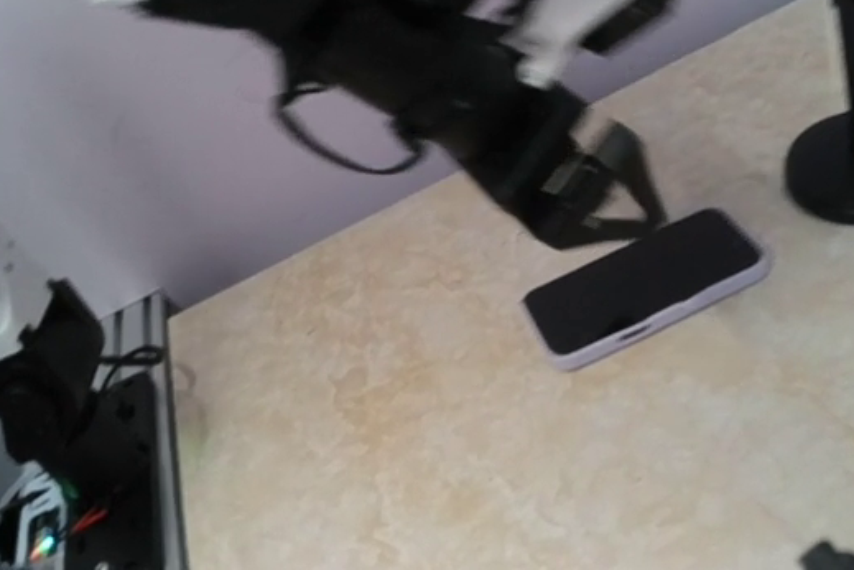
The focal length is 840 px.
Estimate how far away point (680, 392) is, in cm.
44.9
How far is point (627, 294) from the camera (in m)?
0.510
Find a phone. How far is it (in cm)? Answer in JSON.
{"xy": [591, 313], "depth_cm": 50.7}
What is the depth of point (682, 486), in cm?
40.0
